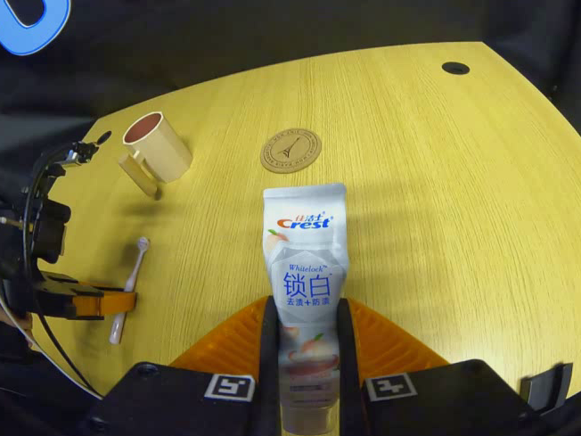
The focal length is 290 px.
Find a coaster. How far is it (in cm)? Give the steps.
Pixel: (290, 151)
Edge pixels: (261, 151), (320, 151)
Size in the image = 320 - 261 = 59 px
Actual size ≈ 9.3 cm
Distance from the camera = focal length * actual size / size in the image = 290 * 9.3 / 59 = 45.7 cm
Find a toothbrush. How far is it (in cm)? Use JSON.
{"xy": [132, 278], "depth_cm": 32.9}
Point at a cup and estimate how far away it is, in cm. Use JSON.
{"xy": [159, 143], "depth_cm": 40.2}
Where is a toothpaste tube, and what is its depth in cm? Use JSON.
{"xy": [305, 270], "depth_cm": 12.7}
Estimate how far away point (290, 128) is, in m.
0.469
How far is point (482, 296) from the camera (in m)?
0.222
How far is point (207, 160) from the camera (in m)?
0.468
